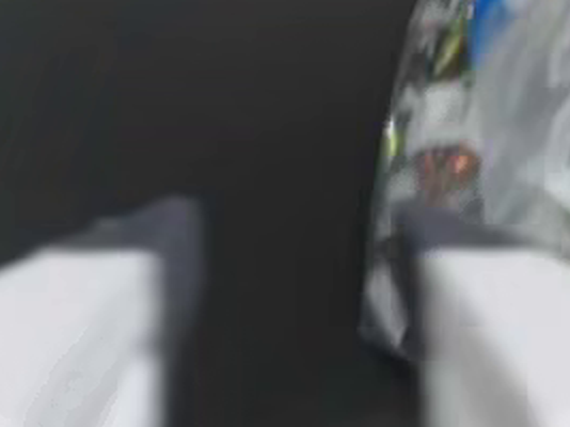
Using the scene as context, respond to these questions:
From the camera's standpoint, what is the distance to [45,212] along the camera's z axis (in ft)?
1.015

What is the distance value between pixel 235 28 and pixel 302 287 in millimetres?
67

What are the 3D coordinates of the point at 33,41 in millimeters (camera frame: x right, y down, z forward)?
(-61, -41, 327)

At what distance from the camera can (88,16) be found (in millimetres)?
329

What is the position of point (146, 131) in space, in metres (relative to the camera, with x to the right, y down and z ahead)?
(-0.032, -0.019, 0.319)

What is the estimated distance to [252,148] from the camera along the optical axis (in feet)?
1.045

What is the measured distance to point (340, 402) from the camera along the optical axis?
30.1cm

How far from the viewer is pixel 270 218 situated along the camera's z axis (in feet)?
1.021

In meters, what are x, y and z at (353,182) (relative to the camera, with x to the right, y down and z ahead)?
(0.016, -0.007, 0.314)

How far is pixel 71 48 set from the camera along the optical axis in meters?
0.326

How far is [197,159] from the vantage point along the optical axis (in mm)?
317

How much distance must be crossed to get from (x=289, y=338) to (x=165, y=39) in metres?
0.080

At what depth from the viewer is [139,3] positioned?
331 millimetres

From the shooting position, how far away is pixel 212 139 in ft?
1.047

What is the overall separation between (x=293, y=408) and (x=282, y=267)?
0.103ft
